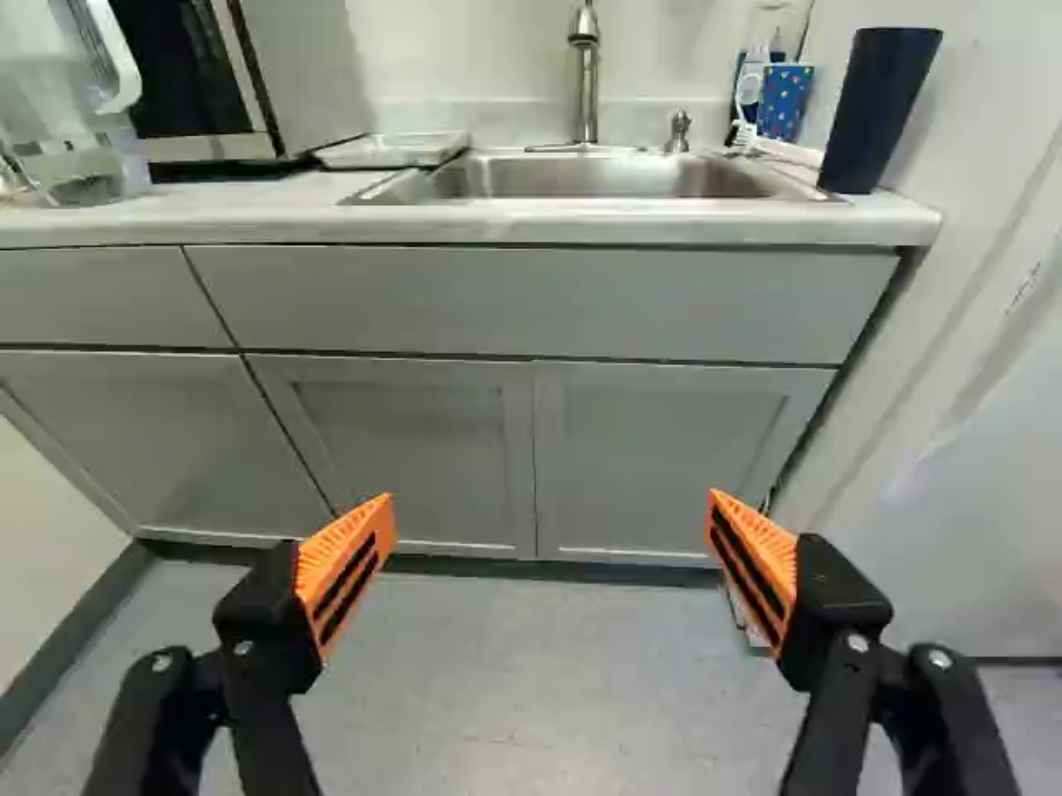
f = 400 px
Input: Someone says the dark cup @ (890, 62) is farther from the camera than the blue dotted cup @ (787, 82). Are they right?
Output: no
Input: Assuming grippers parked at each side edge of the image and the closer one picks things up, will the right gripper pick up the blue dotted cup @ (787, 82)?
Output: yes
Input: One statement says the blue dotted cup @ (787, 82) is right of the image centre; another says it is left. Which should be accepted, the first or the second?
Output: the first
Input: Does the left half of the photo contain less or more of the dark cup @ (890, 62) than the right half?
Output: less
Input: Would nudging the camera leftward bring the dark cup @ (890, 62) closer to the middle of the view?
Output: no
